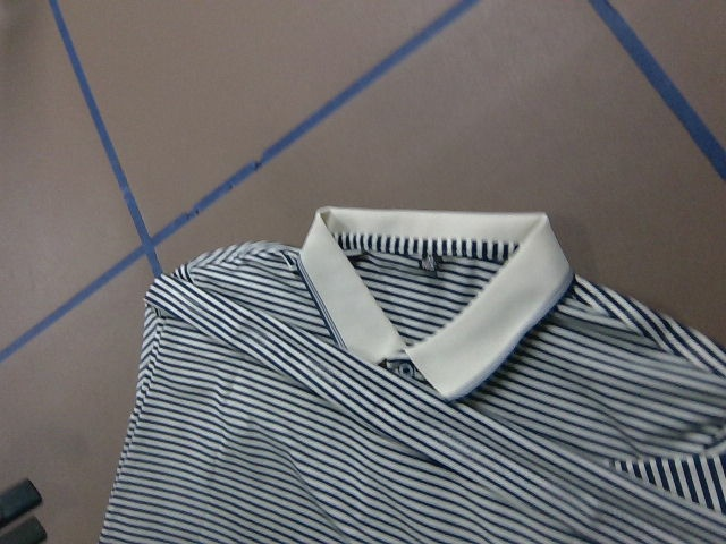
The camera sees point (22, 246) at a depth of 52 centimeters.
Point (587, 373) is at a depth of 32 centimeters.
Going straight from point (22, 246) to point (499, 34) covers 49 centimeters.
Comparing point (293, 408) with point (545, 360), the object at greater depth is point (293, 408).
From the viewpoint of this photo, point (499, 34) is 36 centimeters away.
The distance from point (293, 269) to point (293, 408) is 10 centimeters.
